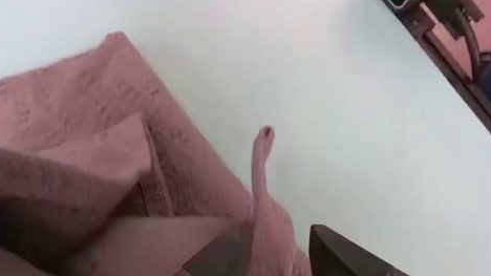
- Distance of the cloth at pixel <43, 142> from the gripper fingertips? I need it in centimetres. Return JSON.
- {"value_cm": 16.7}
